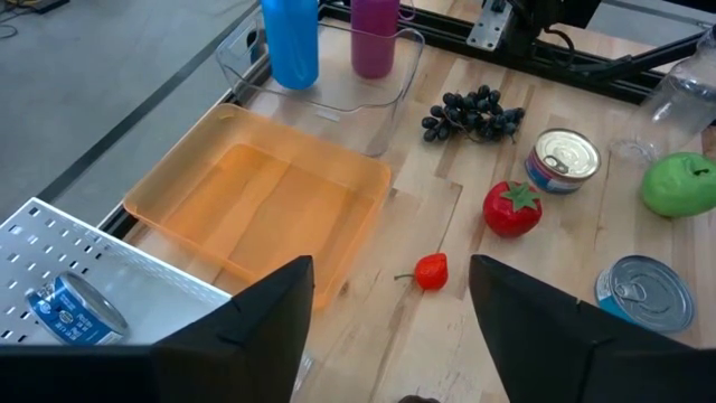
Which way should you move, and how far in each direction, so you point directly at the small red pepper at column 427, row 272? (Unit: centimeters)
6.2cm right / 14.9cm down
Which way should you move, and how far in each direction, so you point directly at the closed tin at column 643, row 292? (Unit: centimeters)
29.4cm right / 16.6cm down
Question for the scene: gripper goes 40cm ahead in its facing direction — is the small red pepper at column 427, row 272 still beyond it? (yes/no)
No
What is the lateral distance, with direction, from the gripper tips to the red tomato at column 511, row 209? (Unit: centimeters)
16.0cm right
Give the lateral move that would center the gripper on the open tin at column 562, row 159. (Unit: centimeters)
25.2cm right
how much further does the gripper need to advance to be level with the open tin at column 562, row 159
(Unit: centimeters)
36.8cm
what is distance of the red tomato at column 511, row 209 to the camera
(Unit: centimeters)
40.9cm
What advance is still needed to bring the fingertips level with the closed tin at column 643, row 292? (Unit: centimeters)
23.6cm
